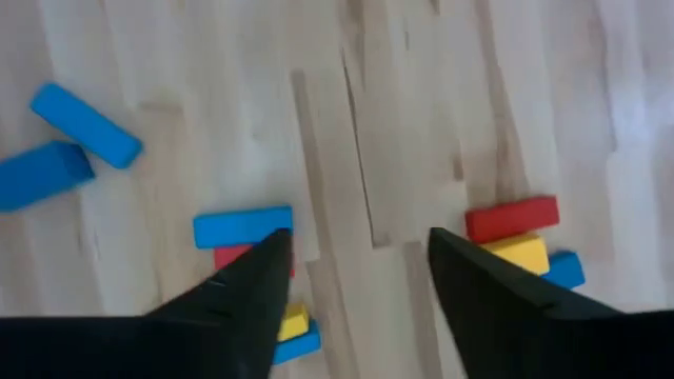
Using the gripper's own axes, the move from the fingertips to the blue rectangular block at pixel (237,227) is 3.4 inches left, 2.6 inches down and 5.4 inches forward.
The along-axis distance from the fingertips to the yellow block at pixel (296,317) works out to 4.5 inches.
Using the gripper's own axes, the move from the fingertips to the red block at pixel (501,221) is 5.0 inches right, 2.8 inches down and 6.3 inches forward.
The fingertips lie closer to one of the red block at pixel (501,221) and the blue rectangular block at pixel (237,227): the blue rectangular block.
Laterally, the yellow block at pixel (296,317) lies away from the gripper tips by 1.6 inches left.
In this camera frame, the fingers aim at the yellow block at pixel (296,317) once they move down.
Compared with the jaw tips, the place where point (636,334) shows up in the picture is lower.
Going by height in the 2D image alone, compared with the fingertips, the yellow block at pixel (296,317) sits lower.
